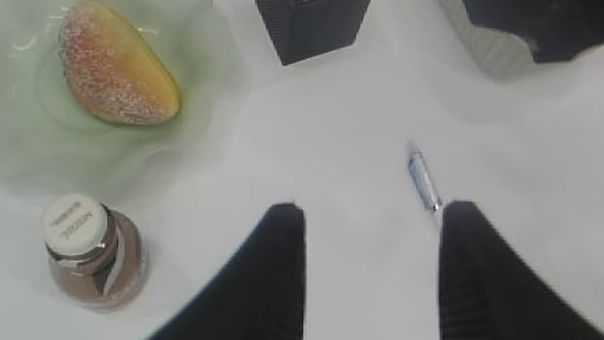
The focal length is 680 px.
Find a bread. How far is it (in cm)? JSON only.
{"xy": [114, 73], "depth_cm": 51.9}
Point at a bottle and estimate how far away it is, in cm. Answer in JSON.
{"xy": [96, 248], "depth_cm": 38.4}
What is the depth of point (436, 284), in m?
0.563
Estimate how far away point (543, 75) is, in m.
0.675
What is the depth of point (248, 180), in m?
0.571
